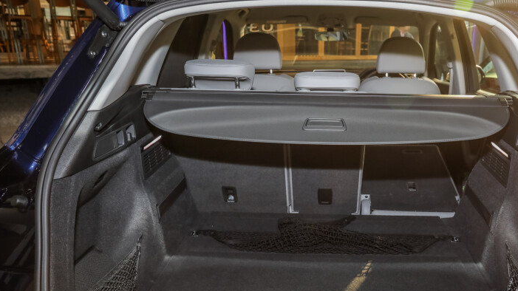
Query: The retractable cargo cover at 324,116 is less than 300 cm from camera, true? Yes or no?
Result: Yes.
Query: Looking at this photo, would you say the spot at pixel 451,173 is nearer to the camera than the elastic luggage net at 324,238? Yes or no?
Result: No.
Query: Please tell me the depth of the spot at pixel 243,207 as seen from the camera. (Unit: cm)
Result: 228.6 cm.
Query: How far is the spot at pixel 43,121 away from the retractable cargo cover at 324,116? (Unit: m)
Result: 0.740 m.
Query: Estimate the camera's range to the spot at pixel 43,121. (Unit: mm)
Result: 1343 mm.
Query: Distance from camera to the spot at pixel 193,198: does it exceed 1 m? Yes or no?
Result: Yes.
